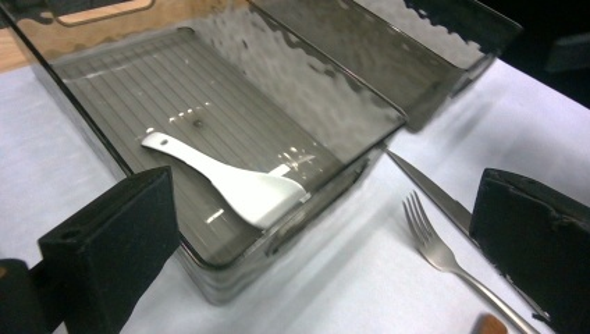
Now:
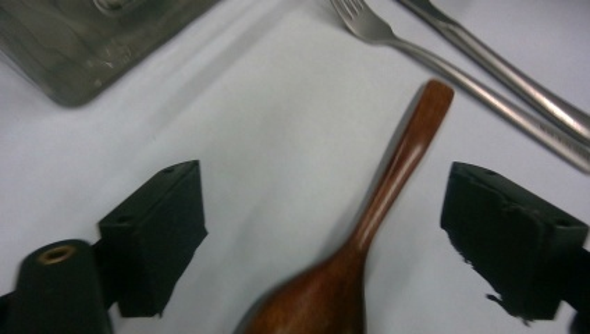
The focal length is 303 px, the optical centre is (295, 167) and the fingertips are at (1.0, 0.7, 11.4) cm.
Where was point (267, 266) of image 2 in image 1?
out of view
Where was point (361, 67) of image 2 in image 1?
[431, 292]
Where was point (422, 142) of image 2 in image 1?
out of view
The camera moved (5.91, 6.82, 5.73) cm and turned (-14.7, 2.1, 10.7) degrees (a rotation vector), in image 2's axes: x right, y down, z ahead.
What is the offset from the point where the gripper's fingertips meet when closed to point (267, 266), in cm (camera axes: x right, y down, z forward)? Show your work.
In image 1: out of view, so can't triangulate
Estimated depth ≈ 12.1 cm
Right of the camera = (x - centre x) × depth / focal length = (267 - 295) × 12.1 / 303 = -1.1 cm
Down from the camera = (y - centre y) × depth / focal length = (266 - 167) × 12.1 / 303 = 4.0 cm
From the fingertips = (right, down, depth) - fingertips = (-1.1, 4.0, 12.1) - (1.0, 0.7, 11.4) = (-2.1, 3.3, 0.7) cm
Between the fingers? no
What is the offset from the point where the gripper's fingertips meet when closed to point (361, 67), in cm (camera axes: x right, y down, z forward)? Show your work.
In image 1: (431, 292)
Lens distortion: small
With the camera's turn undone = (431, 292) rotated by (14.7, -2.1, -10.7) degrees = (423, 183)
Parallax in y = 183 - 67 = 116 px
Pixels from centre = 183 - 167 = 16 px
Depth = (focal length × move down - pixels from centre × move ahead) / parallax = (303 × 6.82 - 16 × 5.73) / 116 = (2066.46 - 91.68) / 116 = 1974.78 / 116 = 17.0 cm
Right of the camera = (x - centre x) × depth / focal length = (361 - 295) × 17.0 / 303 = 3.7 cm
Down from the camera = (y - centre y) × depth / focal length = (67 - 167) × 17.0 / 303 = -5.6 cm
From the fingertips = (right, down, depth) - fingertips = (3.7, -5.6, 17.0) - (1.0, 0.7, 11.4) = (2.7, -6.3, 5.6) cm
Between the fingers? no
